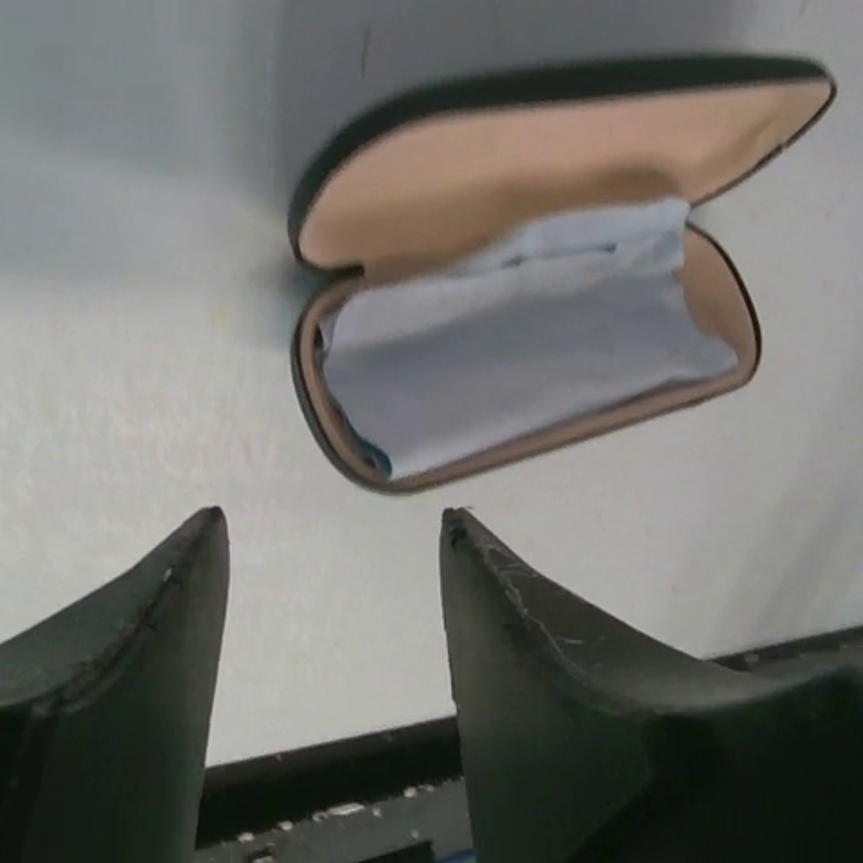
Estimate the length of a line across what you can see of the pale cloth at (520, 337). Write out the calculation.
True span ≈ 5.5 cm
Endpoints: (490, 245), (550, 426)
Apparent span = √((550 − 490)² + (426 − 245)²) = 191 px
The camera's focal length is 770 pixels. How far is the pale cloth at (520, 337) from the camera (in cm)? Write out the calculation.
Depth = focal length × true span / apparent span = 770 × 5.5 / 191 = 22.2 cm
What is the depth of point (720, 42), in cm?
24.2
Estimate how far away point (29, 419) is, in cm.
18.9
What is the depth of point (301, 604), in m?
0.263
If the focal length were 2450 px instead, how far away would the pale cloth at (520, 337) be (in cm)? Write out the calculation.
Depth = focal length × true span / apparent span = 2450 × 5.5 / 191 = 70.5 cm
